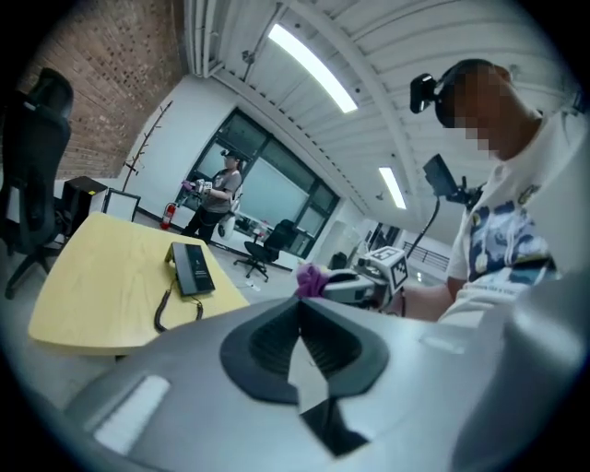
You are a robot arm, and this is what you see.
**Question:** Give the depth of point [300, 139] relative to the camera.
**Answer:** 2.57 m

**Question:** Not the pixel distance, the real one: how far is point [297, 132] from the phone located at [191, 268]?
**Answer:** 3.01 m

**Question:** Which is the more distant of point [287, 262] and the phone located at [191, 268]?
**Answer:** point [287, 262]

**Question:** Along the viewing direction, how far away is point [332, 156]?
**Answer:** 2.79 m

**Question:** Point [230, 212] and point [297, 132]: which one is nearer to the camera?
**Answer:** point [230, 212]

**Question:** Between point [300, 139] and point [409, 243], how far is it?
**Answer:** 8.20 m

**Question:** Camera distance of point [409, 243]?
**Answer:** 6.79 m

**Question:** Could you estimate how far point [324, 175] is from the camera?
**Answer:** 3.28 m

